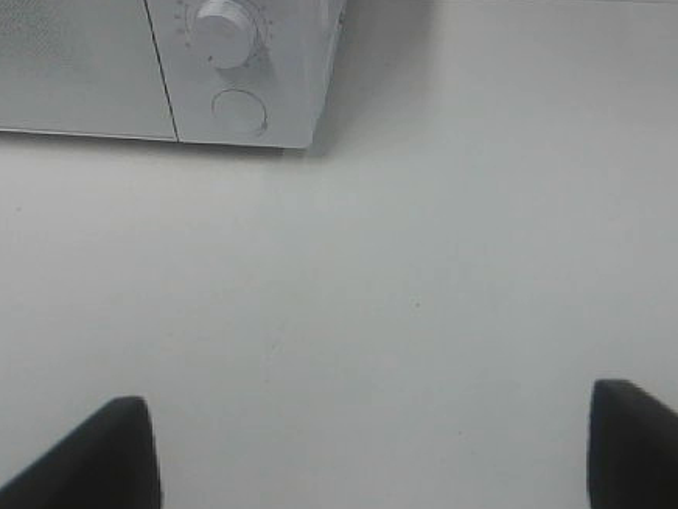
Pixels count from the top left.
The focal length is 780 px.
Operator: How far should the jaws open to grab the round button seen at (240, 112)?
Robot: 0.04 m
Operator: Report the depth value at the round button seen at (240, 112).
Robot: 0.51 m
